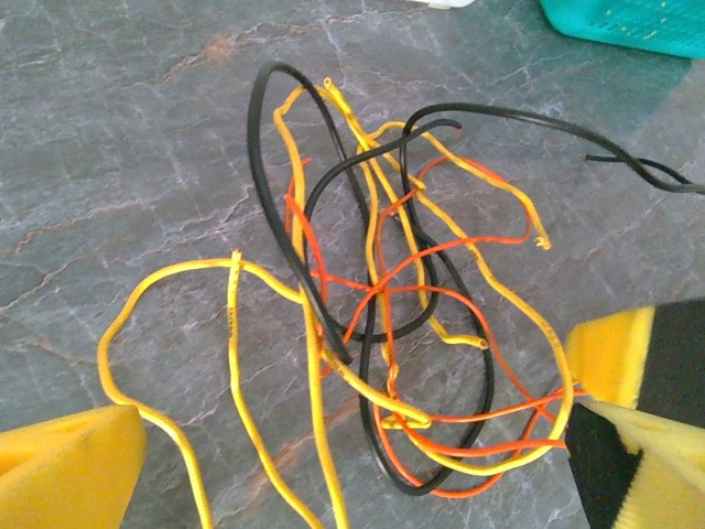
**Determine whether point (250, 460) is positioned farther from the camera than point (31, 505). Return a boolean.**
true

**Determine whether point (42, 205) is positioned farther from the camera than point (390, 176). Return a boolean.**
false

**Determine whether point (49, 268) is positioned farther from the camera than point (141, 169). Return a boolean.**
false

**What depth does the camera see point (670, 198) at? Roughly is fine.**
293mm

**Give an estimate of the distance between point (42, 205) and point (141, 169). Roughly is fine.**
36mm

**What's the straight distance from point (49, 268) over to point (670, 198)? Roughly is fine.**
357mm

